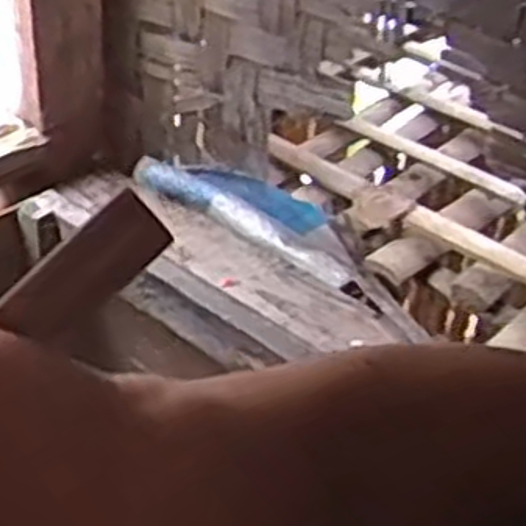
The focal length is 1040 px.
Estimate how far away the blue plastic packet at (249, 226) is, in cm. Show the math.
Endpoints: (134, 176), (378, 307)
True size ≈ 27.1 cm
Apparent size = √((378 - 134)² + (307 - 176)²) = 277 px
Depth = focal length · true size / apparent size = 1040 · 27.1 / 277 = 101.7 cm
